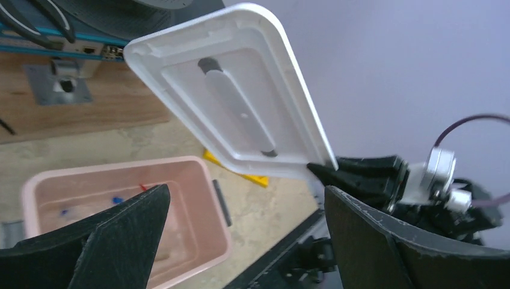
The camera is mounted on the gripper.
How far forward is the pink bin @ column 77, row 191, measured from the fingertips along where the gripper points? A rough figure will do.
6 in

Measure the sideways offset of the pink bin from the jaws. A rough figure will do.
12 in left

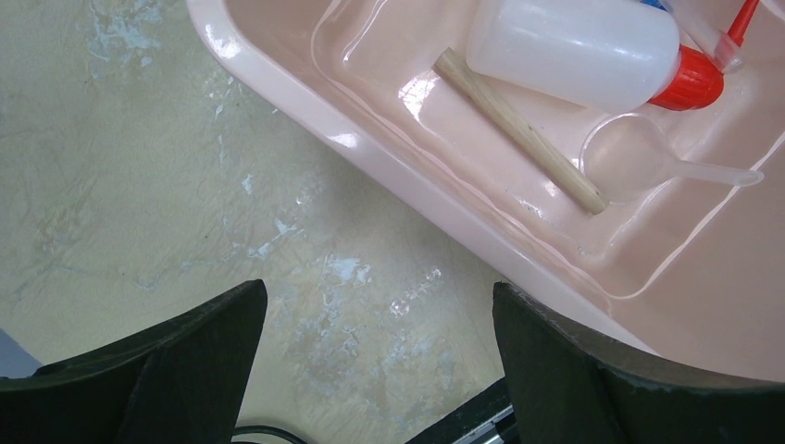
How far forward is the wooden stick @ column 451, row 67, measured from the fingertips along where the gripper points? A rough figure will do.
6 in

Measure the sideways offset of the white squeeze bottle from the jaws. A rough figure will do.
4 in right

